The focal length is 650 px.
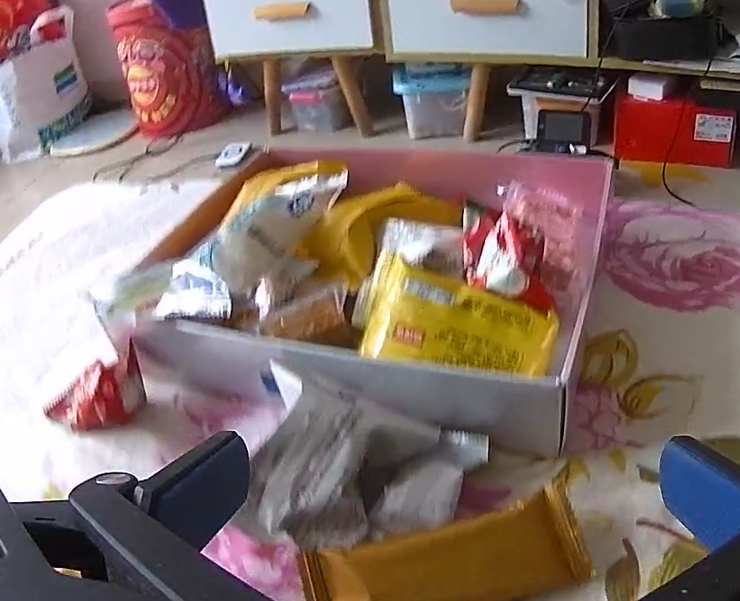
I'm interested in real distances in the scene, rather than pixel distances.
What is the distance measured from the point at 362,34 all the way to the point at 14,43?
39.78 inches

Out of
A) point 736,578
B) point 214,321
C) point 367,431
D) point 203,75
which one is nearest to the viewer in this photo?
point 736,578

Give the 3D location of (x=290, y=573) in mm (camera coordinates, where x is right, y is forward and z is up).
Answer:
(-35, 243, -110)

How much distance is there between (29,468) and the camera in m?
0.314

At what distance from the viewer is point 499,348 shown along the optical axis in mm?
276

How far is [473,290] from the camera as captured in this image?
0.950ft

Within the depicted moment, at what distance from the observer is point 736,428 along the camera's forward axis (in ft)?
0.852

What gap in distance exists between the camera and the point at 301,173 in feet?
1.369

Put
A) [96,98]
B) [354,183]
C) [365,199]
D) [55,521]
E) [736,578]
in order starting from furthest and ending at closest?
[96,98] > [354,183] > [365,199] > [55,521] > [736,578]

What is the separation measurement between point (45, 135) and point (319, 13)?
97.1 cm

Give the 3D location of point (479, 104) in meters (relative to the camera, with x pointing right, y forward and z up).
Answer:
(0.208, 1.210, 0.384)

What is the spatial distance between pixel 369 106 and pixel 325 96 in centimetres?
9.6

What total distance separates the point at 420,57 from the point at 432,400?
3.337 feet

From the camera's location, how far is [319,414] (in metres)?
0.242

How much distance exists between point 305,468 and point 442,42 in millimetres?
1044

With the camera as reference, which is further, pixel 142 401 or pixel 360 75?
pixel 360 75

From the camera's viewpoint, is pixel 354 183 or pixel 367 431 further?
pixel 354 183

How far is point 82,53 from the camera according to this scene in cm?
174.3

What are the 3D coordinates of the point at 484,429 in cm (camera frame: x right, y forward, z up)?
(4.8, 26.9, -5.5)

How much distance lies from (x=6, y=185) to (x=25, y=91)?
25.8 cm

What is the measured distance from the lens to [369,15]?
1127 mm

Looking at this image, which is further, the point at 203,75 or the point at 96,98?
the point at 96,98

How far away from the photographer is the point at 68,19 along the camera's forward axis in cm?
151.8
